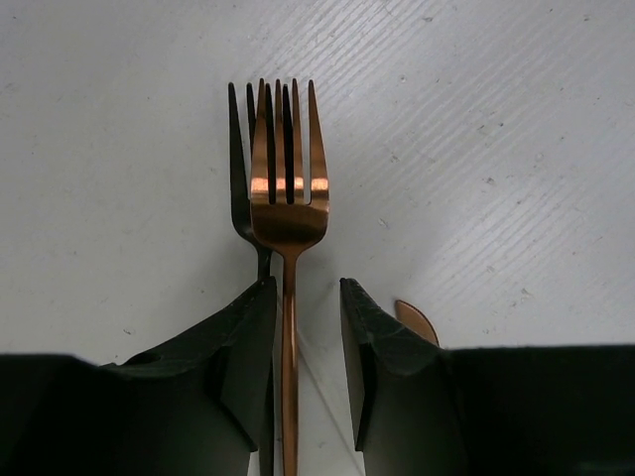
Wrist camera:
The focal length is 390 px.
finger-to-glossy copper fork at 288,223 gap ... 27 millimetres
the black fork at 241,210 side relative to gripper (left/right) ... Left
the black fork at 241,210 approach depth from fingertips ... 24 millimetres
